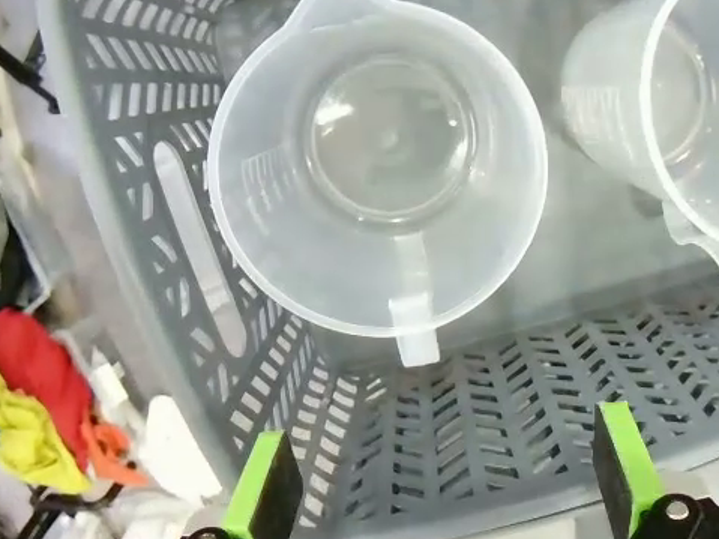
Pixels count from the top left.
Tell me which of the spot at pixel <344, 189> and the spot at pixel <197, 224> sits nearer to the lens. The spot at pixel <197, 224> is the nearer one.
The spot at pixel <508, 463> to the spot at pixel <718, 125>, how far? They're about 7.5 inches apart.
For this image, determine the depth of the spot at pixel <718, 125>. About 8.7 inches from the camera.
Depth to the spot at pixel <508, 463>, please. I'd estimate 7.5 inches.
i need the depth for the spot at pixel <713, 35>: 7.6 inches.
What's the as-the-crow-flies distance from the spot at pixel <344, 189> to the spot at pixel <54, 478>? My estimate is 51.6 inches.
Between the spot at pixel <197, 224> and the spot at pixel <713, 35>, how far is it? Close to 9.3 inches.
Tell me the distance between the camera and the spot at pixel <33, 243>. Around 45.1 inches.
